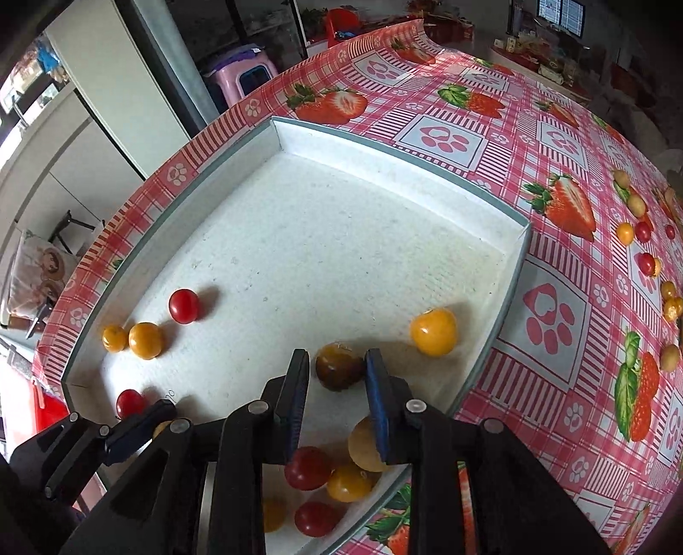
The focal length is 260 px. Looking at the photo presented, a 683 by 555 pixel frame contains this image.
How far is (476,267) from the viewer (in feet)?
0.459

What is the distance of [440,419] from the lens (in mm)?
69

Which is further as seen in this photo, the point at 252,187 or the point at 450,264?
the point at 252,187

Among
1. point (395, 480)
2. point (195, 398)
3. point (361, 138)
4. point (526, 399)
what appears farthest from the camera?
point (361, 138)

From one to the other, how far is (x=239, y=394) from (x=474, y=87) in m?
0.431

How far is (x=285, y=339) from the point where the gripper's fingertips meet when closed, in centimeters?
3.1

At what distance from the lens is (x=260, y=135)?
0.597 feet

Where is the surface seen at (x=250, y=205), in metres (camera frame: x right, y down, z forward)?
(-0.063, -0.065, 0.183)

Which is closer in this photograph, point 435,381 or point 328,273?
point 435,381

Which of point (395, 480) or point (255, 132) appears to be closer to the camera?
point (395, 480)

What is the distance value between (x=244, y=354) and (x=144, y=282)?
108mm

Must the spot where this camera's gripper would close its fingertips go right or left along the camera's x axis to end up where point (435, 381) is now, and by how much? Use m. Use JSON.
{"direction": "right", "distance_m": 0.050}

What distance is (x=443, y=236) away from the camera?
15.1cm

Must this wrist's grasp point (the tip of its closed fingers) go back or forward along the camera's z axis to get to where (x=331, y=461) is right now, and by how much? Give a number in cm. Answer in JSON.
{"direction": "back", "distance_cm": 1.8}

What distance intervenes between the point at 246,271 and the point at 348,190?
88mm

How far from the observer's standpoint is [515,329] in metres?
0.125

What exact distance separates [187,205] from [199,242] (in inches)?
1.19

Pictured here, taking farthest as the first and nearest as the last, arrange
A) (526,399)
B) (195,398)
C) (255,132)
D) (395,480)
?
(255,132)
(195,398)
(526,399)
(395,480)

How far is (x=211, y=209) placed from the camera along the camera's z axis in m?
0.187

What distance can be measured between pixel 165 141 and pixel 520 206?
1.243m

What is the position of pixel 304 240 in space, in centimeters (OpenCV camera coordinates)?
(-1.9, -3.2, 16.2)

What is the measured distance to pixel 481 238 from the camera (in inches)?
5.69

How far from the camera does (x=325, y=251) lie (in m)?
0.157

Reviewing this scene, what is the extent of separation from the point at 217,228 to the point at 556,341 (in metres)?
0.245

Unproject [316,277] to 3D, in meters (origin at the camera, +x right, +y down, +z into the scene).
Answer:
(-0.010, -0.008, 0.151)

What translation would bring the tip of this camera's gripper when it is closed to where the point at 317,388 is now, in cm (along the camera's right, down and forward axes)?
(-1.0, 1.2, -0.3)

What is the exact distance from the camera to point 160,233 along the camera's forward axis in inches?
6.19
